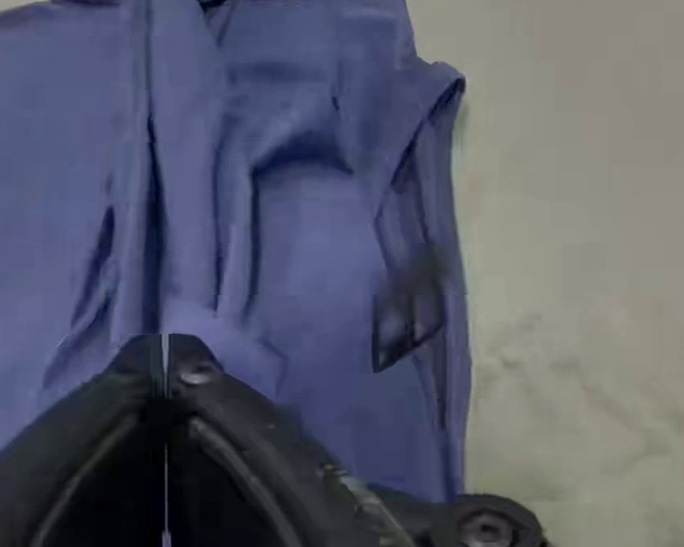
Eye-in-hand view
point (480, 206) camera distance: 198 millimeters
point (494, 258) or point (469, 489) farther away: point (494, 258)
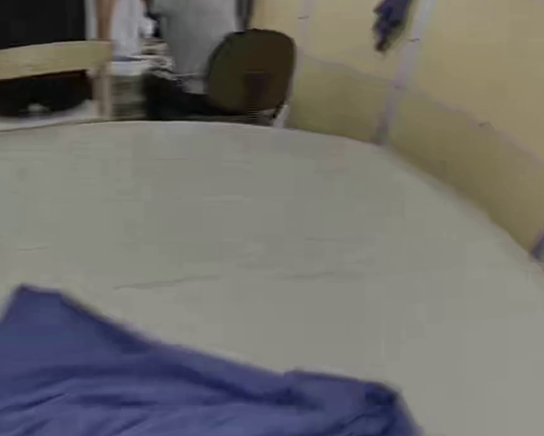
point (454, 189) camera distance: 1535 millimeters
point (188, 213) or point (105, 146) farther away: point (105, 146)
